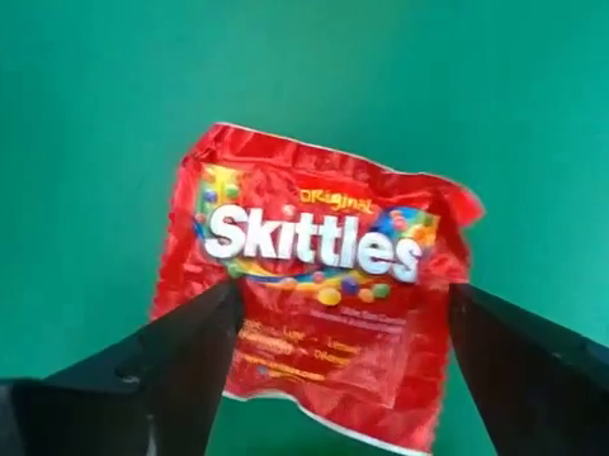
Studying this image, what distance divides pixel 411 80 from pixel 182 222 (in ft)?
0.253

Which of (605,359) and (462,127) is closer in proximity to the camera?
(605,359)

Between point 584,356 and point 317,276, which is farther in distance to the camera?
point 317,276

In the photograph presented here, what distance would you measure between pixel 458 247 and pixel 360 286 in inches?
1.11

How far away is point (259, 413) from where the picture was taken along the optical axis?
111mm

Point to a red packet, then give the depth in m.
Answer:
(317, 298), 0.106 m

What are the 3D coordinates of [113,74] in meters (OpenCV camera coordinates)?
(-0.053, -0.043, 0.112)

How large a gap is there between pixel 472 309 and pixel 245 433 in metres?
0.069

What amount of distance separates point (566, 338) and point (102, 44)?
131 mm

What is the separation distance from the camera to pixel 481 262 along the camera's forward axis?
0.121 meters

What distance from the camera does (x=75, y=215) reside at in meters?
0.111

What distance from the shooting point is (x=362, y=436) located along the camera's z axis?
109 millimetres

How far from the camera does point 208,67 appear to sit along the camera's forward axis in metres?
0.115

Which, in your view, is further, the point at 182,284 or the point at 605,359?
the point at 182,284

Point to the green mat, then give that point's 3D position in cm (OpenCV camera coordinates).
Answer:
[34,151], at (-7.4, -2.1, 11.0)

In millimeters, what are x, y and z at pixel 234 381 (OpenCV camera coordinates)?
(-19, 41, 108)

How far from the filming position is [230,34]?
116mm

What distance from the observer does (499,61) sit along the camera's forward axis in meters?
0.123

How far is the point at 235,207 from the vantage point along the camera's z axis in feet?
0.350
